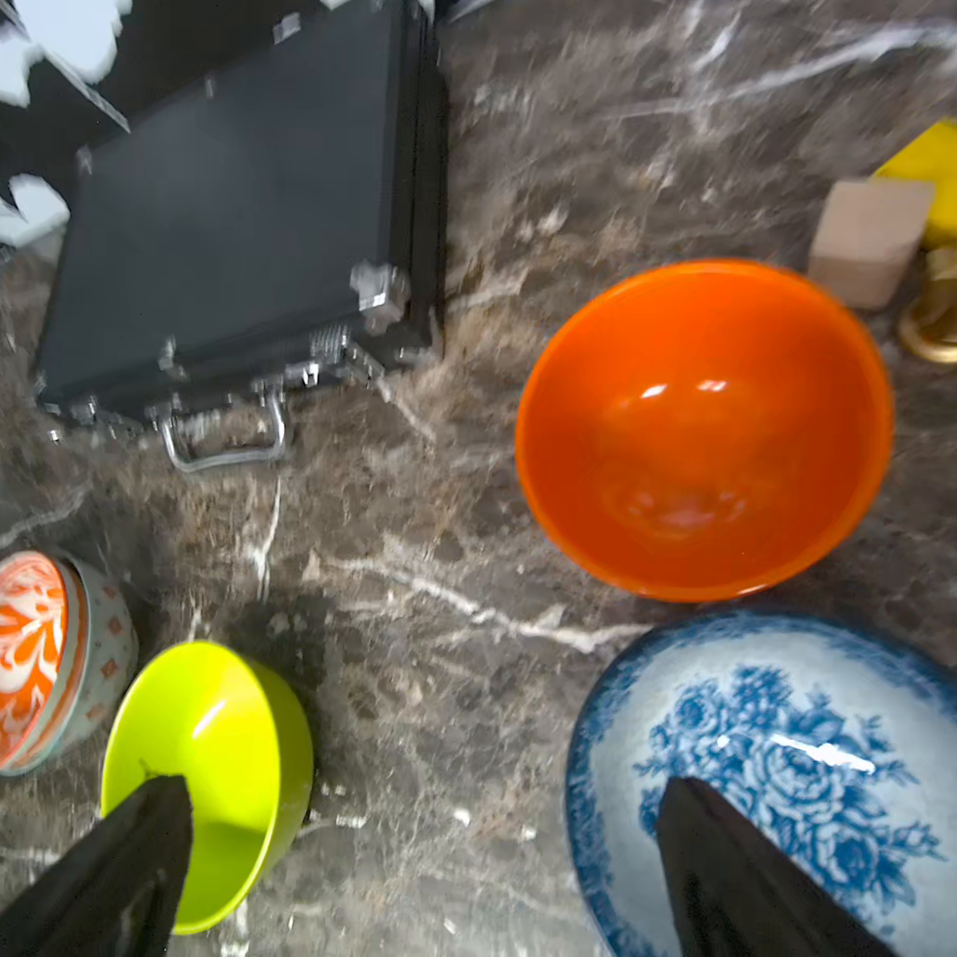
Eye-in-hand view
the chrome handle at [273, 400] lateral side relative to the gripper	left
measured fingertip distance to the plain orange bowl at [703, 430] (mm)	177
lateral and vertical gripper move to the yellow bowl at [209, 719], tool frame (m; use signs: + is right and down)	-0.115, 0.146
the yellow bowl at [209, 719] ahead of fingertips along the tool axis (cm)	14.7
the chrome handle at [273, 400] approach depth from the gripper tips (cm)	24.4
